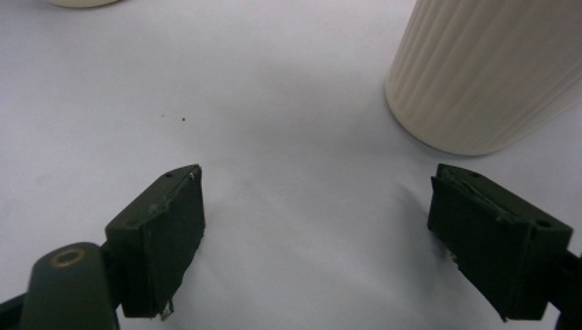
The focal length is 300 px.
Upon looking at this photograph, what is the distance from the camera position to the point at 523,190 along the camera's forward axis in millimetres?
109

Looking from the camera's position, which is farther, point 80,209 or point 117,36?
point 117,36

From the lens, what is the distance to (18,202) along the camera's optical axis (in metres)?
0.109

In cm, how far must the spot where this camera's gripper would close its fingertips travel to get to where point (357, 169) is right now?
1.7

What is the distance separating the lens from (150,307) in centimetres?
6.1

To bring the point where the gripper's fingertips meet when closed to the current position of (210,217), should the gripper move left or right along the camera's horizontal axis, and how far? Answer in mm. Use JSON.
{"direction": "left", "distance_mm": 37}

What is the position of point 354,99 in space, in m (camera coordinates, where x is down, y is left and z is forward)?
(-0.028, -0.028, 0.129)

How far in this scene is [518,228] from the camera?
2.34 inches

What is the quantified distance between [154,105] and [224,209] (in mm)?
59

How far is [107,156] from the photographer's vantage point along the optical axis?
0.118 metres

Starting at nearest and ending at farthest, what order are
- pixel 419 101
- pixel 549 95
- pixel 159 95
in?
1. pixel 549 95
2. pixel 419 101
3. pixel 159 95

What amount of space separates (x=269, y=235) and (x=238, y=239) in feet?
0.036

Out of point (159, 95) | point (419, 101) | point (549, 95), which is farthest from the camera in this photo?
point (159, 95)

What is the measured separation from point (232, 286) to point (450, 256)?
7.3 centimetres

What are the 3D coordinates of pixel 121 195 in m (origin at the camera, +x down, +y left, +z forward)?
(0.012, 0.062, 0.110)

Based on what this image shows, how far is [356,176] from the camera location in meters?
0.112

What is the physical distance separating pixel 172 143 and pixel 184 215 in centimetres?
5.2

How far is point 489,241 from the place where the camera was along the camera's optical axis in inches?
2.63

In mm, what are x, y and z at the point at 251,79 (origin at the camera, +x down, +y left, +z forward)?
(-38, 17, 134)

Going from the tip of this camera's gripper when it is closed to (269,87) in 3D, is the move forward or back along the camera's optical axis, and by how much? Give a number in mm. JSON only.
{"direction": "forward", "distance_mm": 20}

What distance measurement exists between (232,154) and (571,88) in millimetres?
108

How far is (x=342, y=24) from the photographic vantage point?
5.92 inches

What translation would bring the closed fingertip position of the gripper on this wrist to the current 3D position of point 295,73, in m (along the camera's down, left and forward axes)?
(-0.048, 0.006, 0.024)

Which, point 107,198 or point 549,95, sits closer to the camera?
point 549,95

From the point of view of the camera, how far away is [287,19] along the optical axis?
0.499 feet

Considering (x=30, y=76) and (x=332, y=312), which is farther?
(x=30, y=76)

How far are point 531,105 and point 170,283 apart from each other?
111 millimetres
